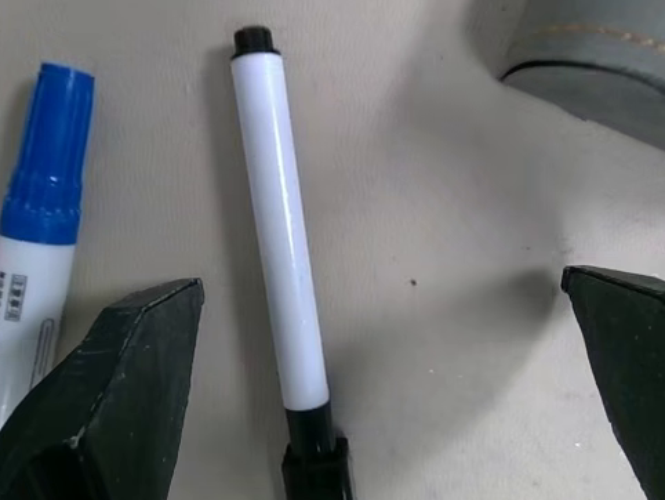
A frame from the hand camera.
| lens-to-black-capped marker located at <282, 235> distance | 10.2 centimeters |
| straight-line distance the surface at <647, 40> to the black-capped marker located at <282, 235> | 6.7 centimeters |
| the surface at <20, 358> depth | 10.4 centimeters |
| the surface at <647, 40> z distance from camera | 8.0 centimeters |
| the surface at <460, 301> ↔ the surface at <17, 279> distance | 8.6 centimeters |
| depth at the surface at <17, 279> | 10.2 centimeters |
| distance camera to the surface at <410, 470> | 11.4 centimeters |
